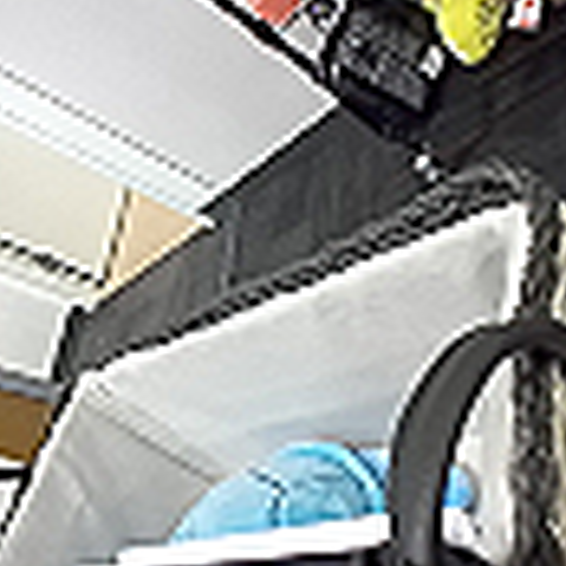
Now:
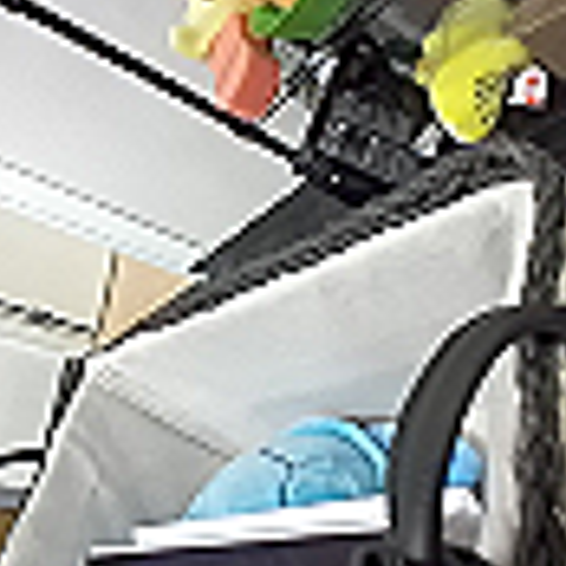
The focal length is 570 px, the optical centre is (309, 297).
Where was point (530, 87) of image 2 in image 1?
[526, 9]
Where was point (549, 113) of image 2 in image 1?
[541, 36]
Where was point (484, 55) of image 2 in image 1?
out of view
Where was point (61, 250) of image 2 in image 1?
[71, 199]
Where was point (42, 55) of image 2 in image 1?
out of view
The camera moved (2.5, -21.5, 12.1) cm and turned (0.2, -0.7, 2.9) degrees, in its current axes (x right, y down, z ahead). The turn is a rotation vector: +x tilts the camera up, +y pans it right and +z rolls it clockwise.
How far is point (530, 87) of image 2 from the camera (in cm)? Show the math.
Match in image 1: (526, 9)
Lens distortion: small
Without the rotation = (526, 9) rotated by (-0.2, 0.7, -2.9) degrees = (519, -1)
Disparity in y = -1 - 87 = -88 px
Pixels from centre = -1 - 297 = -298 px
Depth = (focal length * move down - pixels from centre * move ahead) / disparity = (570 * (-21.5) - (-298) * 12.1) / (-88) = (-12255 - (-3605.8)) / (-88) = -8649.2 / (-88) = 98.3 cm
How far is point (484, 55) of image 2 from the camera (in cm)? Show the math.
Match in image 1: out of view, so can't triangulate
Depth ~ 97.3 cm
